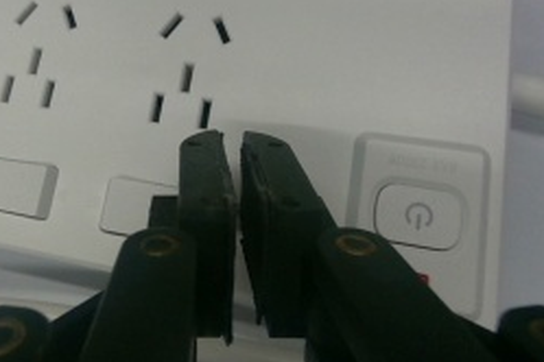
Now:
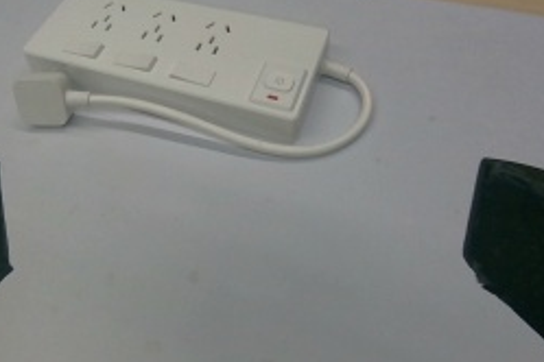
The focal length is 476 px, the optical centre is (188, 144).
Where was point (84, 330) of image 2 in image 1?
out of view
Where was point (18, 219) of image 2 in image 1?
out of view
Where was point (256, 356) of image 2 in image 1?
out of view
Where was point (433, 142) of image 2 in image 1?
out of view
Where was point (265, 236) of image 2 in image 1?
out of view
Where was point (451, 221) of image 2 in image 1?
out of view
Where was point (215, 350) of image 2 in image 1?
out of view
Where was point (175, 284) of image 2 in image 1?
out of view
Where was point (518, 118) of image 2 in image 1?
out of view
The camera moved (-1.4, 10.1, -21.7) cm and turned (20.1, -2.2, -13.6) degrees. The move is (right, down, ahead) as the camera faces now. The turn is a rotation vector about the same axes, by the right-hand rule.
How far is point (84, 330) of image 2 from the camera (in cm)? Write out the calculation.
Same point in image 1: out of view, so can't triangulate
Estimated depth ≈ 25.3 cm
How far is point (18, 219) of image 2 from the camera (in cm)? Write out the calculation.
Same point in image 1: out of view, so can't triangulate
Estimated depth ≈ 29.8 cm
